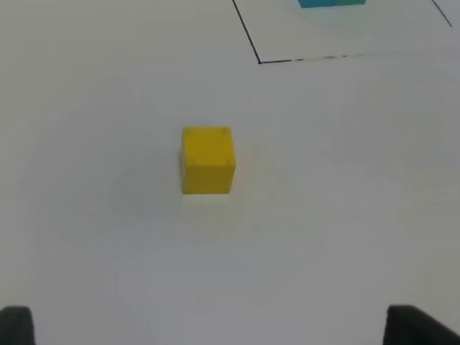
What's the forward offset of the yellow cube located at (x=209, y=161) from the fingertips along the tool axis, in cm? Format: JSON

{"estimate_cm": 28.6}

